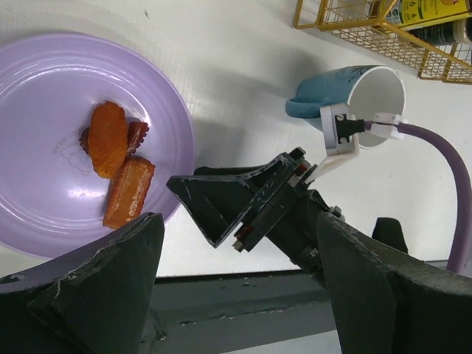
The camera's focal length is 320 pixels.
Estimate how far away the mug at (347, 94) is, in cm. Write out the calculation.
Physical size ≈ 12.1 cm
Edges: (285, 107), (403, 84)
Size in pixels = sqrt((403 - 285)^2 + (107 - 84)^2) = 120 px
Distance from the camera = focal length * physical size / size in pixels = 320 * 12.1 / 120 = 32.3 cm
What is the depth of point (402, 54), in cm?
45.0
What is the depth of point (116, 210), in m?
0.308
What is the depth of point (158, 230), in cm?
14.3
